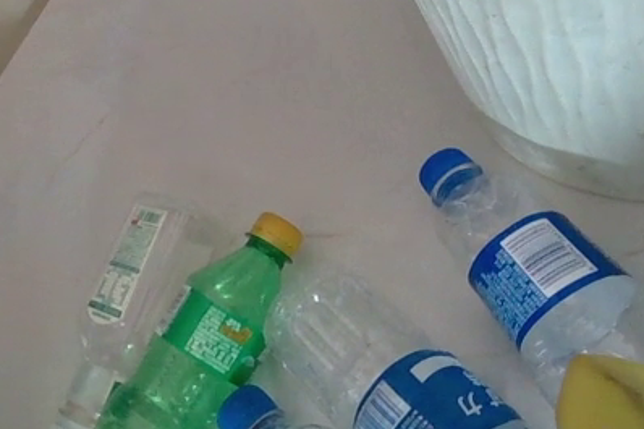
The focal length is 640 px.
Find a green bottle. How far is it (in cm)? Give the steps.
Location: (154, 424)
Endpoints: (162, 323), (251, 372)
Size in the image = √((251 − 162)² + (372 − 323)²) = 102 px
Real size ≈ 5.5 cm
Depth = focal length × real size / size in the image = 640 × 5.5 / 102 = 34.5 cm
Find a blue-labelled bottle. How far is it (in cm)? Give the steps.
Location: (565, 301)
Endpoints: (506, 329), (585, 238)
Size in the image = √((585 − 506)² + (329 − 238)²) = 121 px
Real size ≈ 5.3 cm
Depth = focal length × real size / size in the image = 640 × 5.3 / 121 = 28.0 cm
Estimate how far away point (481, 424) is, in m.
0.251
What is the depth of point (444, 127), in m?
0.397
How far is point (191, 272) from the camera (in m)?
0.392
